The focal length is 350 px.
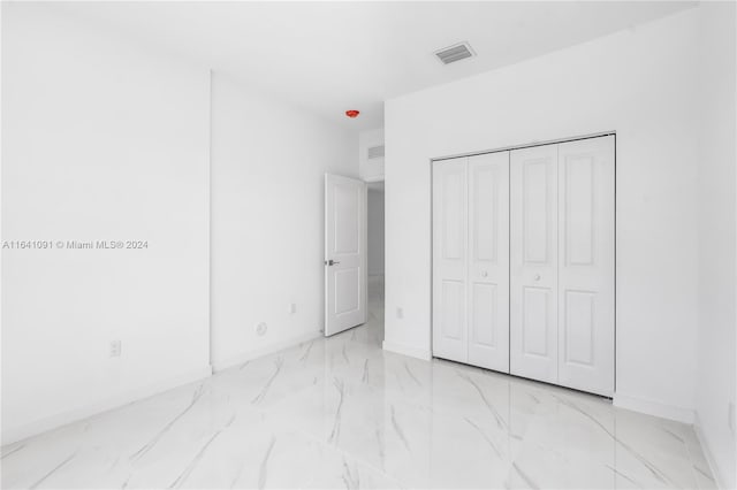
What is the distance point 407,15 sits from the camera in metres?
2.44

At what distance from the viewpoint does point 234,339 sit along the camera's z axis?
348cm

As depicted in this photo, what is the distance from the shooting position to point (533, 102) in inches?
117

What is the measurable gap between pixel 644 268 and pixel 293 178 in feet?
11.2

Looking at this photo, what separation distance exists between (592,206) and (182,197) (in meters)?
3.39

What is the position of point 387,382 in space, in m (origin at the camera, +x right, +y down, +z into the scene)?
(0.17, 1.21, 3.04)

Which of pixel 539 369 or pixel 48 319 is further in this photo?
pixel 539 369

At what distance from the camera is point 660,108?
245 centimetres

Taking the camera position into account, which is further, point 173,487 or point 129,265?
point 129,265

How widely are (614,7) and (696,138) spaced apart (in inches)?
40.9

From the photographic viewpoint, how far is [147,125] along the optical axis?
2783mm

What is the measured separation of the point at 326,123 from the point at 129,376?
136 inches

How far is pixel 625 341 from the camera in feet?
8.46

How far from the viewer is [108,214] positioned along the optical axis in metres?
2.57

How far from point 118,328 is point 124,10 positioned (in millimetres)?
2266

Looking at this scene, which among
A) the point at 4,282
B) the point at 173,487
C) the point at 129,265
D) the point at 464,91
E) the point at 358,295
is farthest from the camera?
the point at 358,295

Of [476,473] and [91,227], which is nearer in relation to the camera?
[476,473]

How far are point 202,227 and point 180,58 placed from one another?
1466 mm

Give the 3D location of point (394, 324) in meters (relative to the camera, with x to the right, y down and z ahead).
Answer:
(0.29, 0.89, 3.86)

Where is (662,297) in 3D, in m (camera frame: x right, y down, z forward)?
(2.06, 0.37, 2.43)

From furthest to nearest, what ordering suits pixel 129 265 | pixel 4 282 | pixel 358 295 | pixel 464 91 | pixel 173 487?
1. pixel 358 295
2. pixel 464 91
3. pixel 129 265
4. pixel 4 282
5. pixel 173 487

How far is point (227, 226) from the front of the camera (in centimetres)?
342

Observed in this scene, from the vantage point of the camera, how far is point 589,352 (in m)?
2.75
